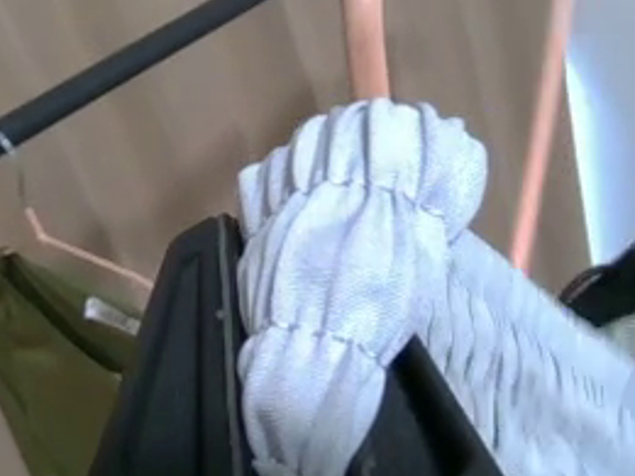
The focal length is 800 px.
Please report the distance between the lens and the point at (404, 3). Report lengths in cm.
110.9 centimeters

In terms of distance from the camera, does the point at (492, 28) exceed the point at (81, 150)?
Yes

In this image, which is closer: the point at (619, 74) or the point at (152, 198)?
The point at (152, 198)

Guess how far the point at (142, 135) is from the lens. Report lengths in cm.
82.3 centimeters

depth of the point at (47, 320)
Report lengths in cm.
46.5 centimeters

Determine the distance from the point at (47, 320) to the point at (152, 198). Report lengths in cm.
39.5 centimeters

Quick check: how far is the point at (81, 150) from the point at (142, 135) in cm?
7.8 centimeters

